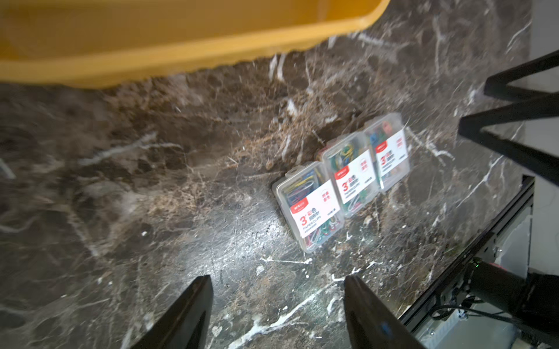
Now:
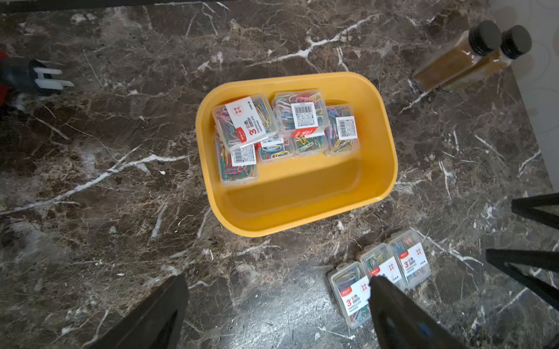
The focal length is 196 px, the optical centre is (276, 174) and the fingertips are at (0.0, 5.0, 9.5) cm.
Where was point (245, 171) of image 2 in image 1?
out of view
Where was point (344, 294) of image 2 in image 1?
[297, 210]
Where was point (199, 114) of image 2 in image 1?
out of view
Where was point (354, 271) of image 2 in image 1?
[312, 175]
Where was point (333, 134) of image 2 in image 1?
out of view
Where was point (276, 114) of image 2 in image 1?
out of view
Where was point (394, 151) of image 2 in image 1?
out of view
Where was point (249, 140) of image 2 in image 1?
out of view
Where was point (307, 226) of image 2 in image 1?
[232, 105]
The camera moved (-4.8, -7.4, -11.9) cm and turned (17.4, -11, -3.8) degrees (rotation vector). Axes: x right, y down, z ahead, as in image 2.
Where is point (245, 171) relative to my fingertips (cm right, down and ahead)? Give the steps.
Match in image 1: out of view, so can't triangulate
Estimated depth ≈ 25.1 cm
Right of the camera = (x - centre x) · depth / focal length = (245 - 276) · 25.1 / 196 = -4.0 cm
Down from the camera = (y - centre y) · depth / focal length = (171 - 174) · 25.1 / 196 = -0.4 cm
Offset = (right, down, depth) - fingertips = (-4.0, -0.4, 25.1) - (0.0, 5.0, 9.5) = (-4.0, -5.4, 15.6) cm
Between the fingers? no
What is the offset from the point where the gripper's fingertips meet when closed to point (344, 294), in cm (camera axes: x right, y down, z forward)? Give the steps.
Match in image 1: (297, 210)
Lens distortion: small, but non-square pixels can throw off triangulation
Estimated depth ≈ 26.6 cm
Right of the camera ≈ 9.3 cm
Down from the camera ≈ 15.3 cm
Offset = (right, down, depth) - fingertips = (9.3, 15.3, 26.6) - (0.0, 5.0, 9.5) = (9.3, 10.3, 17.1) cm
Between the fingers? no
